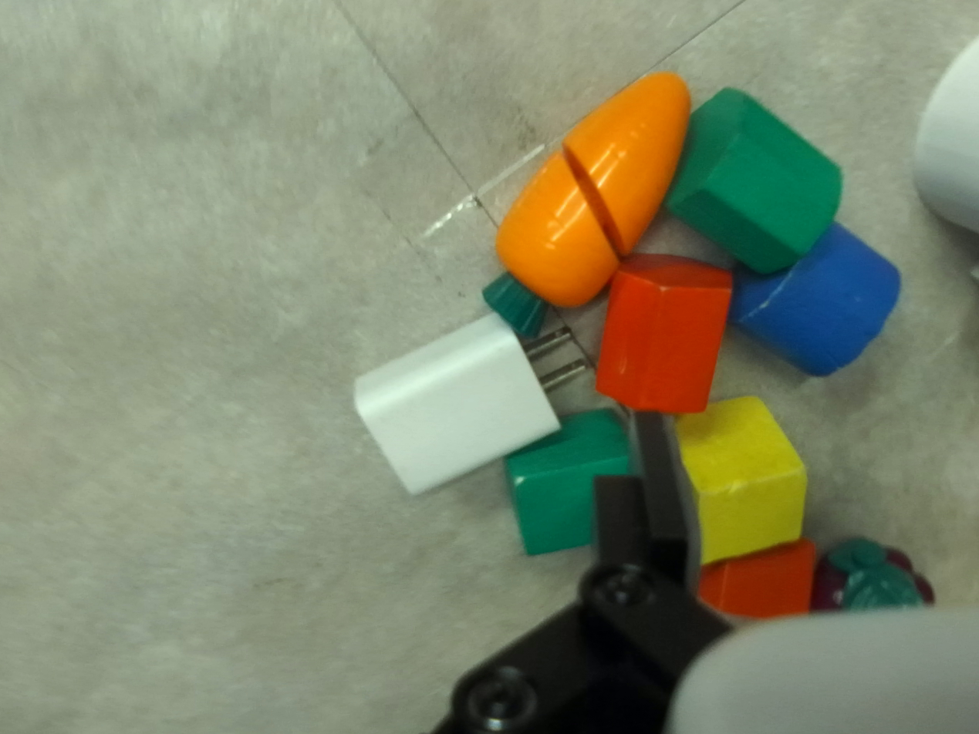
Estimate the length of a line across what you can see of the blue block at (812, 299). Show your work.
True span ≈ 4.2 cm
Endpoints: (774, 350), (858, 239)
Span in the image = sqrt((858 - 774)^2 + (350 - 239)^2) = 139 px
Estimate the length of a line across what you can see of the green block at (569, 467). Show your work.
True span ≈ 4.0 cm
Endpoints: (560, 426), (587, 544)
Span in the image = sqrt((587 - 560)^2 + (544 - 426)^2) = 121 px
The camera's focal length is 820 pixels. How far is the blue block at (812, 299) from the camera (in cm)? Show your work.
Depth = focal length * true span / span in the image = 820 * 4.2 / 139 = 24.8 cm
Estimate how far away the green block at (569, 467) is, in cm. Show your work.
Depth = focal length * true span / span in the image = 820 * 4.0 / 121 = 27.1 cm
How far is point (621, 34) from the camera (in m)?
0.236
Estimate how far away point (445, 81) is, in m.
0.231
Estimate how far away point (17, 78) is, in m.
0.210
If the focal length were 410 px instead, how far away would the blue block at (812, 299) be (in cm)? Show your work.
Depth = focal length * true span / span in the image = 410 * 4.2 / 139 = 12.4 cm
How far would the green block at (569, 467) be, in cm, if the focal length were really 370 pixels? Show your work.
Depth = focal length * true span / span in the image = 370 * 4.0 / 121 = 12.2 cm
